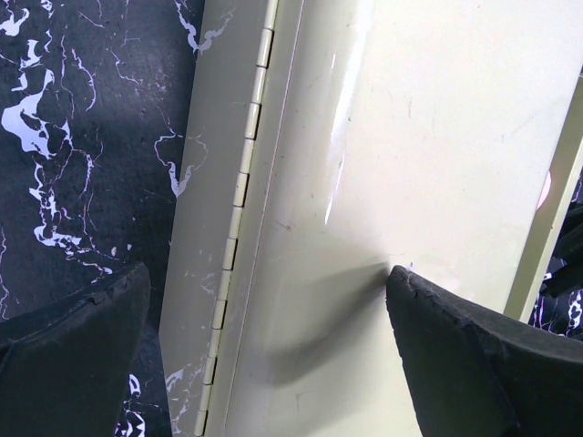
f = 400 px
Let me know the depth of pixel (573,46). Answer in cm. Just the number. 17.6
How far does the camera sit from pixel (511,380)? Answer in cm. Just the number. 7.7
Estimate, in the real 3D scene, the distance from pixel (72,146) to pixel (138,408). Answer in cm. Just the number. 23.0
Find the distance between pixel (138,408) and the camera. Answer in cm. Just the number. 33.8
How much distance separates the camera from pixel (55,123)? Answer in cm. Just the number. 26.3
What is the distance between the camera and pixel (501,167)? Answer in cm. Just the number. 17.1
Camera distance of pixel (72,146)? Answer in cm. Just the number. 27.0
Give me the depth of pixel (525,79). Answer in cm. Just the number. 16.4
